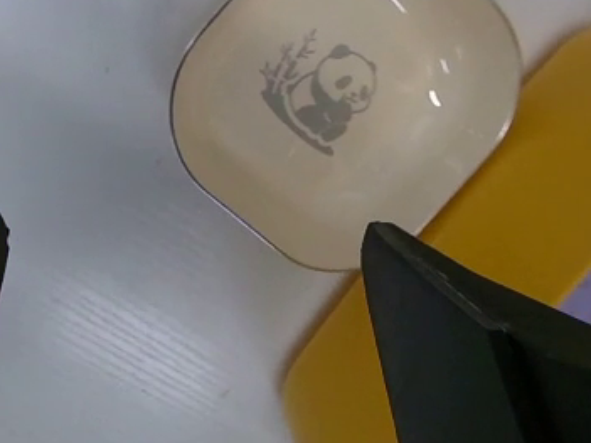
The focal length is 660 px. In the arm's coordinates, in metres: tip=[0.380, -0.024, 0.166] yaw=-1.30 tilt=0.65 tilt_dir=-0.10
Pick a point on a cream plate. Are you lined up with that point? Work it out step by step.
Cream plate: pixel (344, 95)
Going straight down, the gripper lands at: (103, 100)
Gap right in the image ≈ 0.113 m
Gap up in the image ≈ -0.002 m
Image right, in the arm's axes = (cos(yaw), sin(yaw)) = (cos(-1.30), sin(-1.30)) = (0.267, -0.964)
Image up, in the arm's axes = (-sin(yaw), cos(yaw)) = (0.964, 0.267)
Move = gap right × image right + gap up × image up = 0.113 × (0.267, -0.964) + (-0.002) × (0.964, 0.267) = (0.028, -0.109) m
New position = tip + move = (0.380, -0.024) + (0.028, -0.109) = (0.408, -0.133) m
Length of the move = √(0.028² + (-0.109)²) = 0.113 m
Lined up (within 0.02 m)? 0.113 ≥ 0.02, so no
